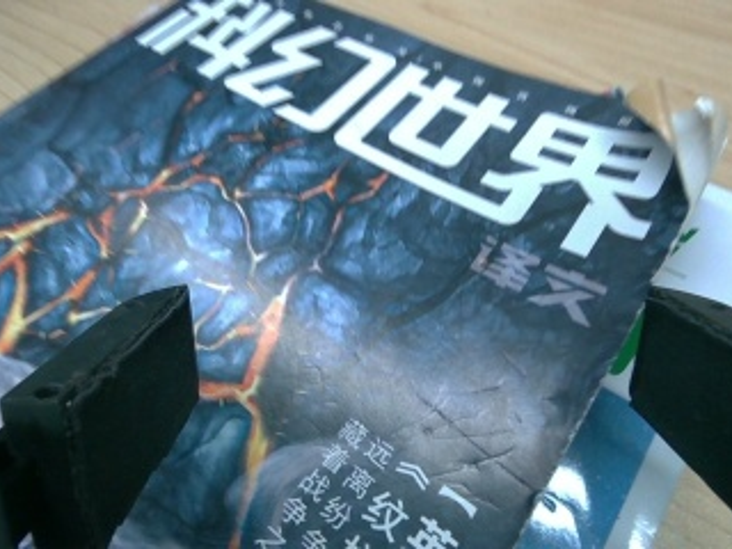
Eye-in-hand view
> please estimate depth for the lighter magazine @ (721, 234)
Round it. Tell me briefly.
About 5 inches.
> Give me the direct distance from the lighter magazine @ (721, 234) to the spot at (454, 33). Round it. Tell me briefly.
Roughly 5 inches.
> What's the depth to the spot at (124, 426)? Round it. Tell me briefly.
Somewhere near 3 inches.
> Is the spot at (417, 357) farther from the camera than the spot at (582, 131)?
Nope
